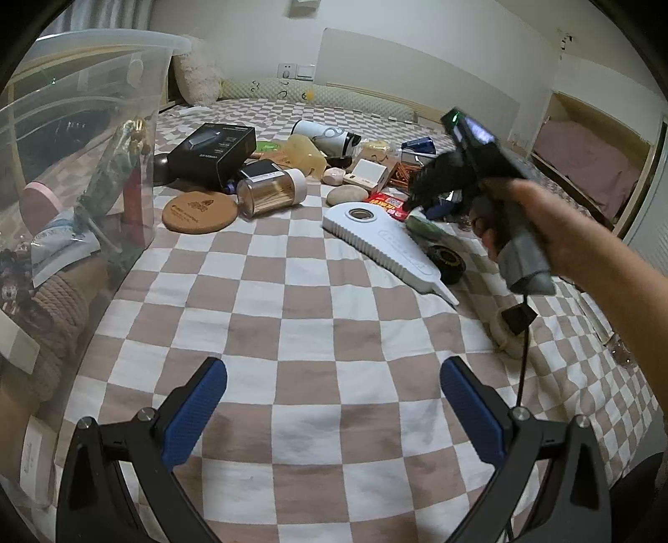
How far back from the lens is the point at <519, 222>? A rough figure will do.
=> 17 cm
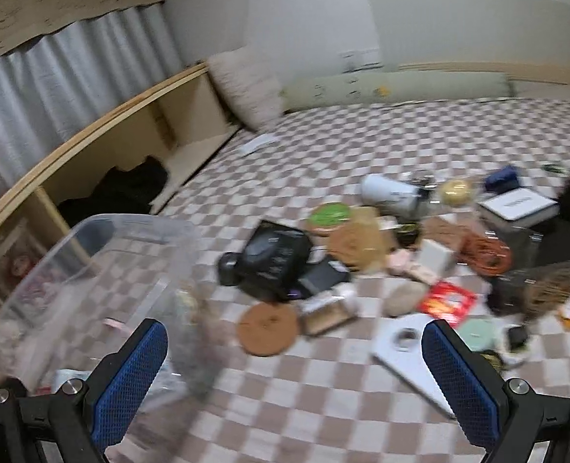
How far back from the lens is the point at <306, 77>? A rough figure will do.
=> 117 cm
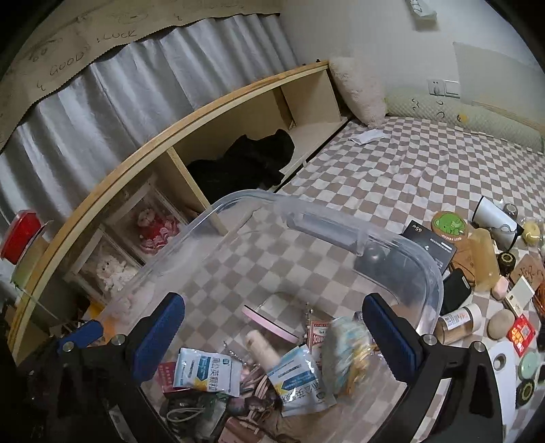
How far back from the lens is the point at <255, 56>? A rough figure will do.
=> 72 cm
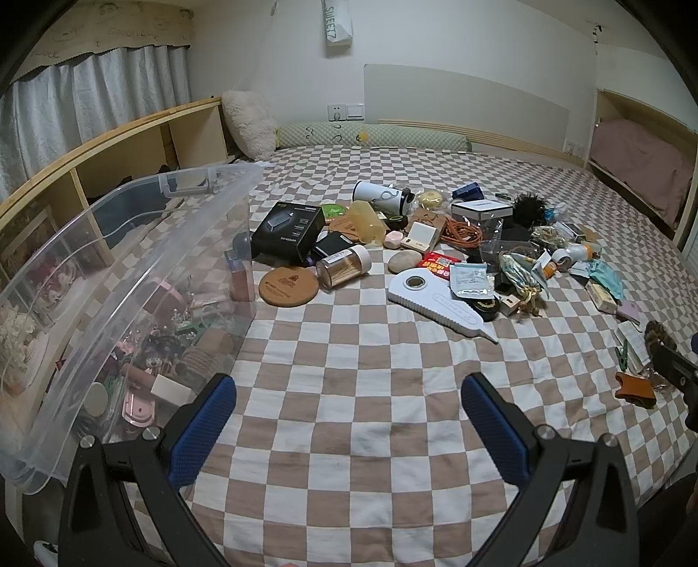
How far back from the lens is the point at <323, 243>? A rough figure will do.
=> 48 cm
